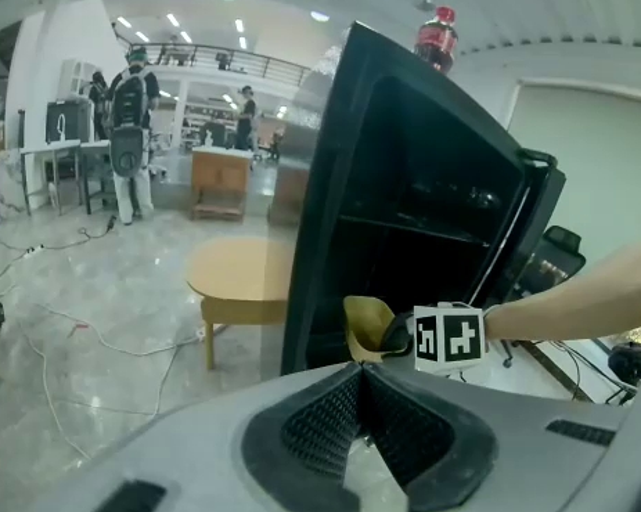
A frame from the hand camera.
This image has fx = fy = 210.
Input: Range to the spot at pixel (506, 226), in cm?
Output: 28.7 centimeters
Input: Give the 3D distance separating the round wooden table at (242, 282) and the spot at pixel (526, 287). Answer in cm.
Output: 209.4 centimeters
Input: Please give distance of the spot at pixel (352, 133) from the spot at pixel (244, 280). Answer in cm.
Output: 70.0 centimeters
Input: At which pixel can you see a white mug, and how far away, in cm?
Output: I can't find the white mug in this picture.
